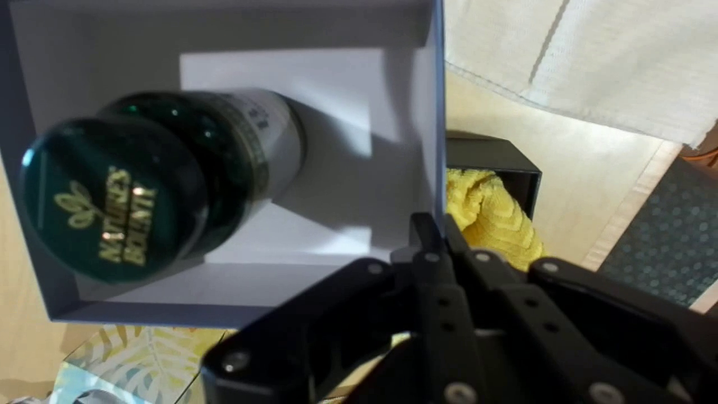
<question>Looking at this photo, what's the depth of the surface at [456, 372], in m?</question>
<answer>Roughly 0.074 metres.</answer>
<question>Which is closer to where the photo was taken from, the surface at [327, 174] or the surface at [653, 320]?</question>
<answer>The surface at [653, 320], it seems.</answer>
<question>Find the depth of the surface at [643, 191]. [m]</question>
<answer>Close to 0.398 metres.</answer>
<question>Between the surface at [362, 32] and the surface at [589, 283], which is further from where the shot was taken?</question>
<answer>The surface at [362, 32] is farther.</answer>
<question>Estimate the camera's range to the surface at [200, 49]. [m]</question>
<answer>The camera is 0.177 metres from the surface at [200, 49].</answer>
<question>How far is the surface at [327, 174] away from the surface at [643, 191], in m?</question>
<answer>0.355 metres or so.</answer>
